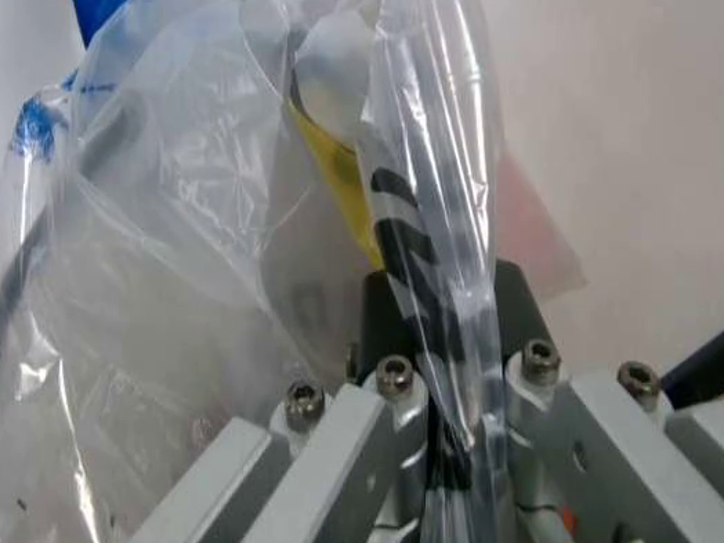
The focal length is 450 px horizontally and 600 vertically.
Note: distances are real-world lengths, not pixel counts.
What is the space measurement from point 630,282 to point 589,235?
0.06 m

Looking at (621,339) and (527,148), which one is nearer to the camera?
(527,148)

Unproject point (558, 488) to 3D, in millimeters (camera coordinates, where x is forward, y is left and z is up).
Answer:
(87, -39, -32)

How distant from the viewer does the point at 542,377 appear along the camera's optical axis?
8.9cm

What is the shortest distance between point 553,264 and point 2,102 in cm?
42.2

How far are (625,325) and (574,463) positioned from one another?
1.235 feet

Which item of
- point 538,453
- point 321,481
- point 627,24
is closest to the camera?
point 321,481

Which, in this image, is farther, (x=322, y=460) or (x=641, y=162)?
(x=641, y=162)

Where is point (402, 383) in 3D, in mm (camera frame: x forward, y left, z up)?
(89, -8, -16)

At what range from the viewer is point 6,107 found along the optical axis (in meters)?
0.34

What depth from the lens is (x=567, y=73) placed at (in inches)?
12.32

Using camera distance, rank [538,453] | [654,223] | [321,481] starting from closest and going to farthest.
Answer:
[321,481], [538,453], [654,223]

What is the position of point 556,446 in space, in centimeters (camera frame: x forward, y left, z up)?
(8.5, -3.7, -2.5)

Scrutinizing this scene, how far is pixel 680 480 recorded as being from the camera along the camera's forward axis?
0.06 m

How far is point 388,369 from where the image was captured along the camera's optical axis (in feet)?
0.30

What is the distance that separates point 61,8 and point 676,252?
49.4cm

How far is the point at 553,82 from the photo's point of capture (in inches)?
12.43

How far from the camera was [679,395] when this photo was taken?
420 mm

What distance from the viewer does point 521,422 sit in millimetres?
90

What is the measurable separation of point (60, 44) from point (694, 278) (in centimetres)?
52.3

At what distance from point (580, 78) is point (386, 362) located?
0.967 ft

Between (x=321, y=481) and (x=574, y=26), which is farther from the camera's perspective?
(x=574, y=26)

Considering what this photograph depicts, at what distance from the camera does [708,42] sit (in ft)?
0.99
